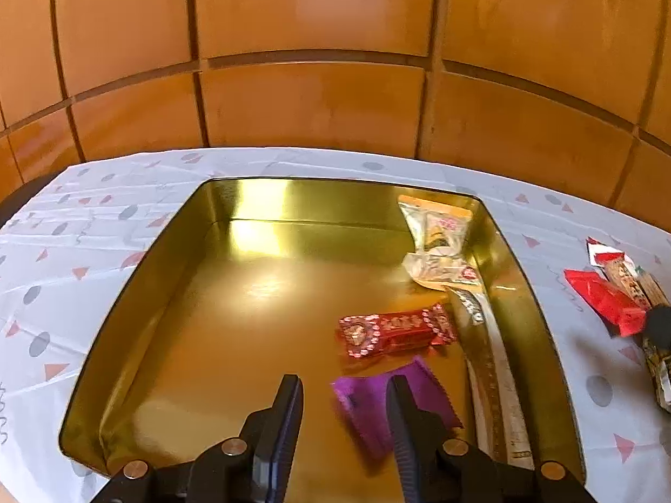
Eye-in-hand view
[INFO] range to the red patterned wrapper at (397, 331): 22.2cm
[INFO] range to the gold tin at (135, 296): 20.6cm
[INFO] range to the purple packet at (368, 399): 18.3cm
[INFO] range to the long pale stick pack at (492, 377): 19.7cm
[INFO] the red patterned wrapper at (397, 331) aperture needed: 2.9cm
